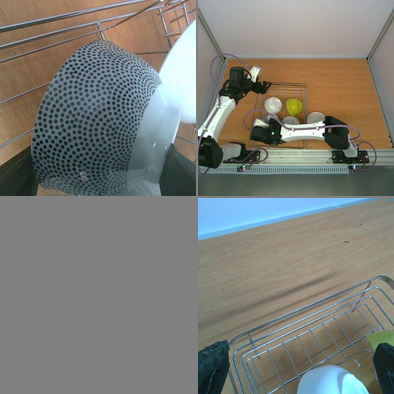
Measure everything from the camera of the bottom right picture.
Determine the axial distance between the fingertips and the white bowl at pixel (332, 381). [centimetres] Number only. 5.7
What's the left-right separation from the fingertips to the white bowl at pixel (332, 381) in centimetres? right: 3.8
To point directly at the white bowl at pixel (332, 381), which way does the arm need to shift in the wrist camera view, upward or downward? down
